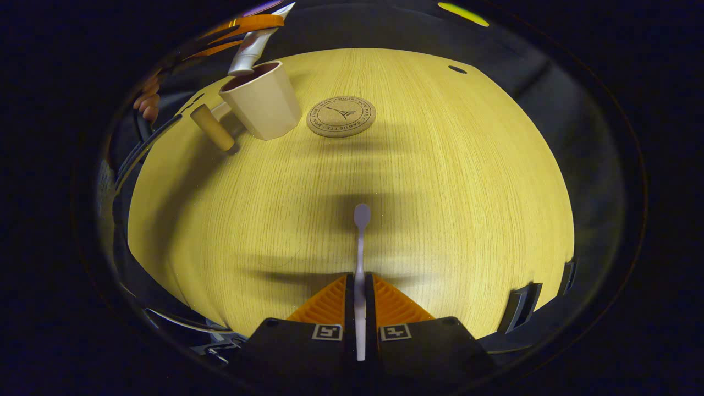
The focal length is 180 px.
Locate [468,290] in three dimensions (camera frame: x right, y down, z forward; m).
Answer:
(0.116, 0.100, 0.127)

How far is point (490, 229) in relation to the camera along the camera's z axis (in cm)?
14.5

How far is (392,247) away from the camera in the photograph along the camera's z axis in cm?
15.1

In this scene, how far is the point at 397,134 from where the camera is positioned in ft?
0.632

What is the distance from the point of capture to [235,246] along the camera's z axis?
16.1cm

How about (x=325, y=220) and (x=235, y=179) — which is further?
(x=235, y=179)

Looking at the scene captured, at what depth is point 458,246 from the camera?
0.144 metres

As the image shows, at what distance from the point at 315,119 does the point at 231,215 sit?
0.176 m

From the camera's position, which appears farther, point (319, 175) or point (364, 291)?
point (319, 175)

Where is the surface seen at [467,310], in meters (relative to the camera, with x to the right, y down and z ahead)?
(0.118, 0.126, 0.119)

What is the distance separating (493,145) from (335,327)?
28.6cm

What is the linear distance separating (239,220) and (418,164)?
0.212 metres

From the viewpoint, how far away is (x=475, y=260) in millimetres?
137

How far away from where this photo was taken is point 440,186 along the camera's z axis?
0.545 ft

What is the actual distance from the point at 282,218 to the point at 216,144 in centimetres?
14.6

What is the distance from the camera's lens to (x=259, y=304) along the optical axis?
138 millimetres

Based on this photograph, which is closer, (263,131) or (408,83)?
(263,131)

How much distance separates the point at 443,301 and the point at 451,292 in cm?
1.2

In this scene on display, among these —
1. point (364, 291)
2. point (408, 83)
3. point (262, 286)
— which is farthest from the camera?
point (408, 83)

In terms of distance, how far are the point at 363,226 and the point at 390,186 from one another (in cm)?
5.3

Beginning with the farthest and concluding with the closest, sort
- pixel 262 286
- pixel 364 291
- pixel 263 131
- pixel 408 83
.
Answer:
pixel 408 83 → pixel 263 131 → pixel 262 286 → pixel 364 291

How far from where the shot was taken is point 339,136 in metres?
0.195

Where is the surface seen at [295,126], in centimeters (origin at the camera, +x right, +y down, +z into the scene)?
(-7.8, -11.7, 20.7)
